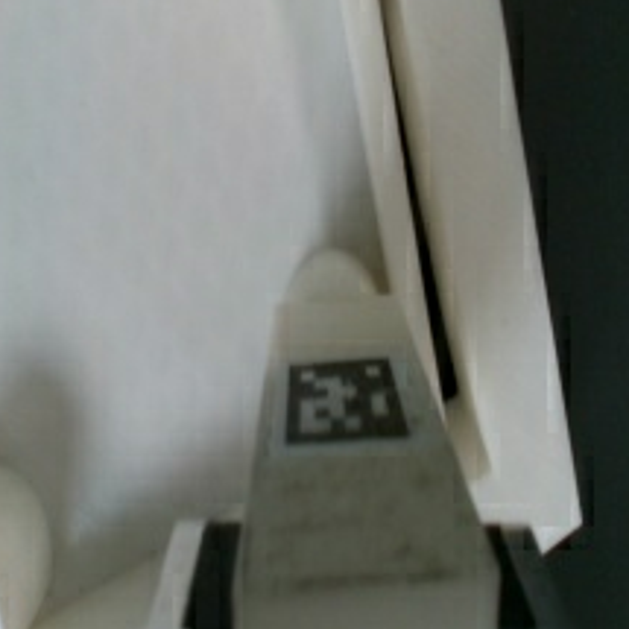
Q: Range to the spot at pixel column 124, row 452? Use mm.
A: 147 millimetres
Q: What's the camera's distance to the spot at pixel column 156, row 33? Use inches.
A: 5.0 inches
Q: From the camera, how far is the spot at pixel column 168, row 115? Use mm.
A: 130 millimetres
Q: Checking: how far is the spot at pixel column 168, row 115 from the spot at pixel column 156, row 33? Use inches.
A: 0.5 inches
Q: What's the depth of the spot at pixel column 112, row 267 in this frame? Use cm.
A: 13.7 centimetres
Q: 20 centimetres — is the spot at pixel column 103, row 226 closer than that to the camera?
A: yes
